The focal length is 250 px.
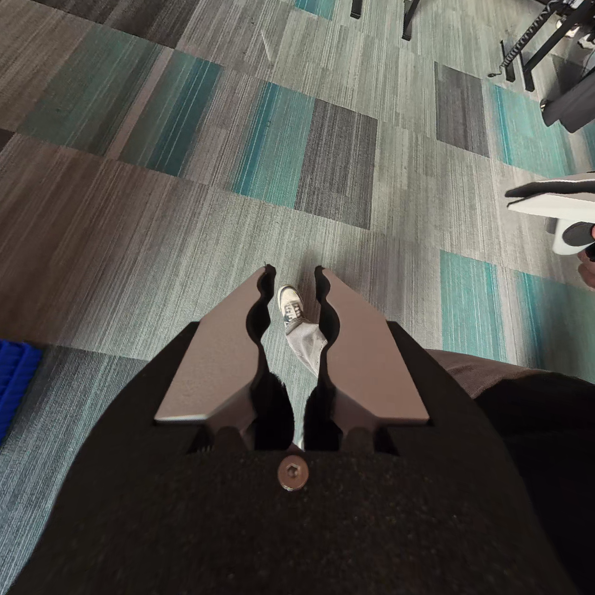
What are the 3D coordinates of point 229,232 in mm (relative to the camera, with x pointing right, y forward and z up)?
(-347, 1293, 332)

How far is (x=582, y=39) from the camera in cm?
282.7

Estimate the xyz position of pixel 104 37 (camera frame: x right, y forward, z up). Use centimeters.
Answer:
(-114.7, 149.6, 154.6)

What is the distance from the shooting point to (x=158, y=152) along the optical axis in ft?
4.410

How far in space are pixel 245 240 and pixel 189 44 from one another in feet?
4.688

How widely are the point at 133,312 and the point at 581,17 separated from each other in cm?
386.1

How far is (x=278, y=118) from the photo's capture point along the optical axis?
1590 millimetres

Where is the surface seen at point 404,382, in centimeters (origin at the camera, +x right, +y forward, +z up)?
(3.1, 7.2, -2.4)

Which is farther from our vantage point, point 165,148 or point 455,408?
point 165,148

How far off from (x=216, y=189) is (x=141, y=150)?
1.415 feet

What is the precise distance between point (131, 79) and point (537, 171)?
2902mm

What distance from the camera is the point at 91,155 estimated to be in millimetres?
1262

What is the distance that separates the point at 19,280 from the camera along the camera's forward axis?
40.84 inches

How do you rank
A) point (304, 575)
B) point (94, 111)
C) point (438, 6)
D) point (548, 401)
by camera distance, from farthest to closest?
point (438, 6) > point (94, 111) > point (548, 401) > point (304, 575)

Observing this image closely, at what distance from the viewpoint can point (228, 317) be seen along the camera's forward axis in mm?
98

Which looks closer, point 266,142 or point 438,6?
point 266,142

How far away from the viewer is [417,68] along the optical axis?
2.060 metres

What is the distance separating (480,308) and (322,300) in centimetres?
171.9

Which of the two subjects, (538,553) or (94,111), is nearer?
(538,553)

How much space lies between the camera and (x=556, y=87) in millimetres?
2452

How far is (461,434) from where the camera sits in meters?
0.063

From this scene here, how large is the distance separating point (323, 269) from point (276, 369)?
106.5 centimetres

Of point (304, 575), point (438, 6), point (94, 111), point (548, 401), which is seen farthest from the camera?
point (438, 6)
